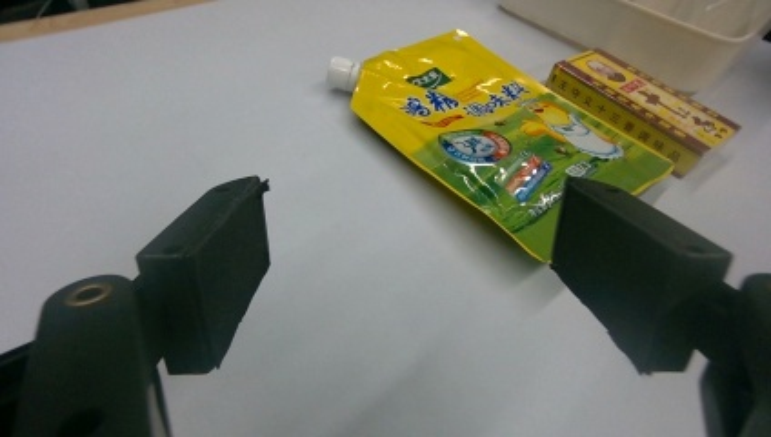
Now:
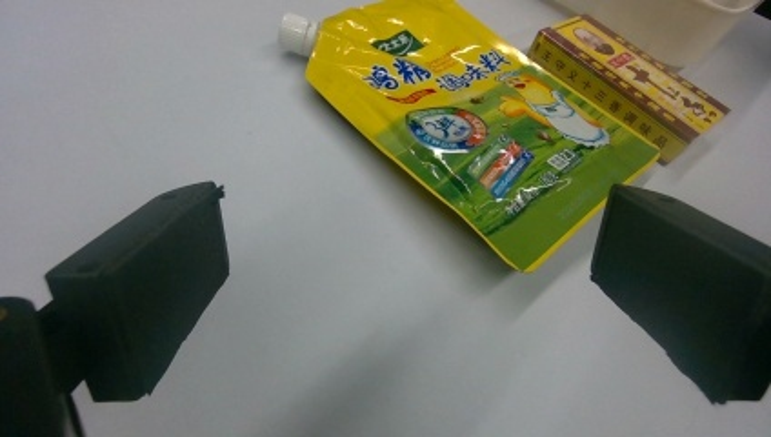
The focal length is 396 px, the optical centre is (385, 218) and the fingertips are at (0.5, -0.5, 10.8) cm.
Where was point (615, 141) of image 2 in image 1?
[630, 156]
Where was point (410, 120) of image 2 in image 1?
[442, 140]
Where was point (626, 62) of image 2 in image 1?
[637, 88]
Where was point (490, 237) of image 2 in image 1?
[516, 234]
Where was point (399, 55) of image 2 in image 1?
[430, 88]
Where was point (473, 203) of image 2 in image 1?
[500, 206]
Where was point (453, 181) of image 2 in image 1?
[482, 188]
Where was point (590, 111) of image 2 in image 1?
[605, 131]
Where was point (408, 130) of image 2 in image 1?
[440, 148]
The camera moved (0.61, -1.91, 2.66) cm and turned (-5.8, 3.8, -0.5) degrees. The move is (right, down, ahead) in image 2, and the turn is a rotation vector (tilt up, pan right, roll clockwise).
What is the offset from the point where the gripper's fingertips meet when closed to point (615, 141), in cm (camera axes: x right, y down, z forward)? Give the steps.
Same point in image 1: (630, 156)
Lens distortion: small
Without the rotation = (630, 156) rotated by (5.8, -3.8, 0.5) degrees = (600, 119)
Shift in y = 119 - 141 = -22 px
Pixels from centre = 119 - 218 = -99 px
Depth = (focal length * move down - pixels from centre * move ahead) / shift = (396 * (-1.91) - (-99) * 2.66) / (-22) = (-756.36 - (-263.34)) / (-22) = -493.02 / (-22) = 22.4 cm
Right of the camera = (x - centre x) * depth / focal length = (615 - 385) * 22.4 / 396 = 13.0 cm
Down from the camera = (y - centre y) * depth / focal length = (141 - 218) * 22.4 / 396 = -4.4 cm
Offset = (right, down, depth) - fingertips = (13.0, -4.4, 22.4) - (0.5, -0.5, 10.8) = (12.5, -3.9, 11.6) cm
Between the fingers? no
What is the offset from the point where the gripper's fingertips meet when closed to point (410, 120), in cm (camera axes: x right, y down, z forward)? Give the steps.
Same point in image 1: (442, 140)
Lens distortion: small
Without the rotation = (442, 140) rotated by (5.8, -3.8, 0.5) degrees = (417, 99)
Shift in y = 99 - 120 = -21 px
Pixels from centre = 99 - 218 = -119 px
Depth = (focal length * move down - pixels from centre * move ahead) / shift = (396 * (-1.91) - (-119) * 2.66) / (-21) = (-756.36 - (-316.54)) / (-21) = -439.82 / (-21) = 20.9 cm
Right of the camera = (x - centre x) * depth / focal length = (410 - 385) * 20.9 / 396 = 1.3 cm
Down from the camera = (y - centre y) * depth / focal length = (120 - 218) * 20.9 / 396 = -5.2 cm
Offset = (right, down, depth) - fingertips = (1.3, -5.2, 20.9) - (0.5, -0.5, 10.8) = (0.8, -4.7, 10.1) cm
Between the fingers? no
